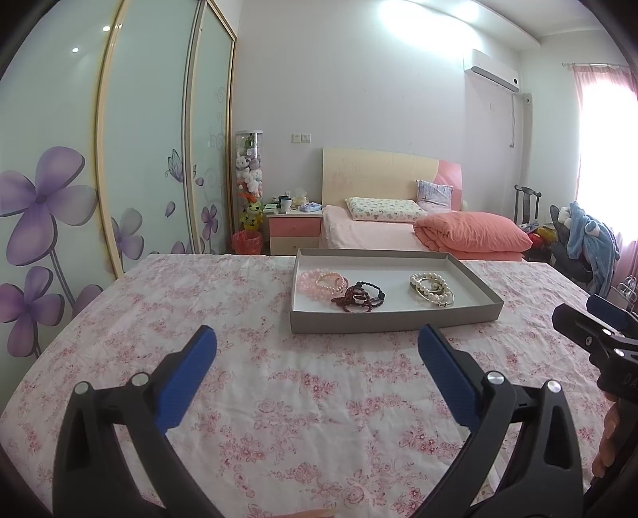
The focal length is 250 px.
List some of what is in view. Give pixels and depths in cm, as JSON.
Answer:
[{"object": "floral bench", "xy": [279, 391], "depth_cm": 21.7}, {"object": "floral bedspread", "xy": [239, 319], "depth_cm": 32.0}, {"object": "grey tray", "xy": [395, 317], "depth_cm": 29.1}]

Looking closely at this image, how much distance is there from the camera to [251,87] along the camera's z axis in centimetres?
183.1

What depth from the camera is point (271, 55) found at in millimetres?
1704

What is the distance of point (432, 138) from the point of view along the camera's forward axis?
2.09 meters

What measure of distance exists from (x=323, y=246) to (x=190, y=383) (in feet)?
5.74

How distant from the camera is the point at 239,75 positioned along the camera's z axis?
1.76 m

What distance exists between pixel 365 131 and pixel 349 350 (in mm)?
2267

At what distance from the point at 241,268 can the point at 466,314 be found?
0.40 meters

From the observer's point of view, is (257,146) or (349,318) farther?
(257,146)

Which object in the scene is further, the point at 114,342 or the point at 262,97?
the point at 262,97

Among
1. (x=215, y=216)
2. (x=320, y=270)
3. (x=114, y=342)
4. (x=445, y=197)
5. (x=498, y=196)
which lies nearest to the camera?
(x=114, y=342)

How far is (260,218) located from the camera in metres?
2.11

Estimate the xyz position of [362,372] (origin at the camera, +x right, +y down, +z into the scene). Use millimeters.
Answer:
(48, 122, 243)

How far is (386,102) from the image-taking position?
76.68 inches

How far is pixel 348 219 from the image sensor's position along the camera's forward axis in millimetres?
1912

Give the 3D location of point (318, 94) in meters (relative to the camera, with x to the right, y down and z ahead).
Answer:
(0.008, -1.543, 1.906)

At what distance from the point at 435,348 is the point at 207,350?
9.8 cm

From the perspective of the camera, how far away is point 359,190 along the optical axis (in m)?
2.21
